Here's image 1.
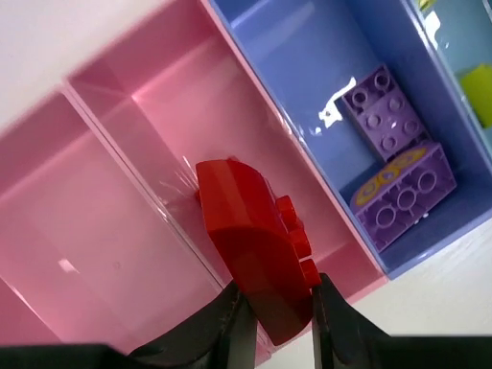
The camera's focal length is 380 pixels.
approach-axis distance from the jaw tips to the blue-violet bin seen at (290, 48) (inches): 6
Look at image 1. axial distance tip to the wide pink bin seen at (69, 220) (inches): 3
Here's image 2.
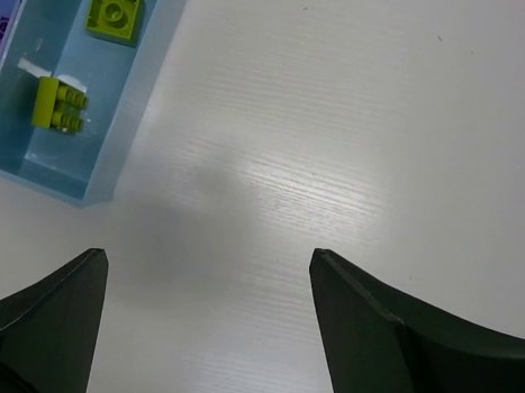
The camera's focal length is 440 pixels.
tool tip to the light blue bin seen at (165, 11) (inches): 7
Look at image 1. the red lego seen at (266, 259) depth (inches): 4
